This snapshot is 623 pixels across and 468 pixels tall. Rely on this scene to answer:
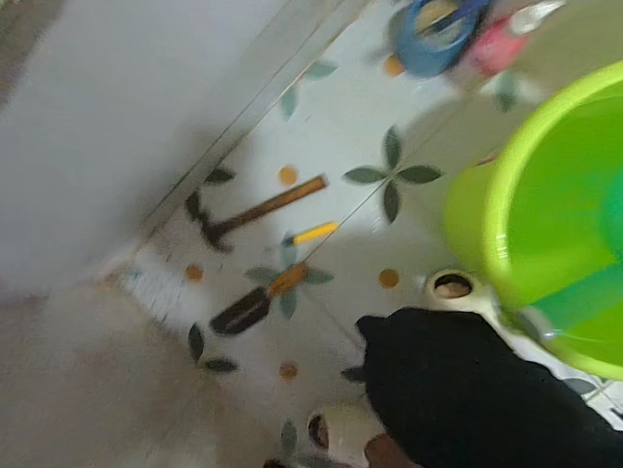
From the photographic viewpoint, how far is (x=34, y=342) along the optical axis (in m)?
0.550

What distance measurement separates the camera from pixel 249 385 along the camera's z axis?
0.672 meters

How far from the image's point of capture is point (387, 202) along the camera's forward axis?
2.147 ft

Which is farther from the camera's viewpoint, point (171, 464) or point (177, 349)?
point (177, 349)

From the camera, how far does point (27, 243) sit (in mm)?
481

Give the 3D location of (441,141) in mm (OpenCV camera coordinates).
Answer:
(253, -179, 613)

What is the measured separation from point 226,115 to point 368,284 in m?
0.441

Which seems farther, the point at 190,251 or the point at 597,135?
the point at 190,251

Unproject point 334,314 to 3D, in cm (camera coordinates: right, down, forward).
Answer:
(4.9, 17.5, 68.5)

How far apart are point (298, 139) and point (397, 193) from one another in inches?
9.21

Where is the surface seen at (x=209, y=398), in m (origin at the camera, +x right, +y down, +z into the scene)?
(-0.215, 0.347, 0.667)

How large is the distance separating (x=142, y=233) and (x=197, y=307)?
20.1 centimetres

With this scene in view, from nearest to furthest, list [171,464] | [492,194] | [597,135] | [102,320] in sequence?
1. [492,194]
2. [597,135]
3. [171,464]
4. [102,320]

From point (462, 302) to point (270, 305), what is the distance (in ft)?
1.277

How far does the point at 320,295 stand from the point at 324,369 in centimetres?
15.9

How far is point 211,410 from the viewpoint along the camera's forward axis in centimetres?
65.4

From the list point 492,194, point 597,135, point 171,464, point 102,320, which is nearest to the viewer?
point 492,194

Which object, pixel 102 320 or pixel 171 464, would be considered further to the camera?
pixel 102 320

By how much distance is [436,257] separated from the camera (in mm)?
636

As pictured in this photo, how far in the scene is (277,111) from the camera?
64.8 centimetres

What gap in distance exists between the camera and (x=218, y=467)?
0.583 metres

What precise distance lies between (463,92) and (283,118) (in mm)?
344

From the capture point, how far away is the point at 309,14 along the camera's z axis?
1.646 feet
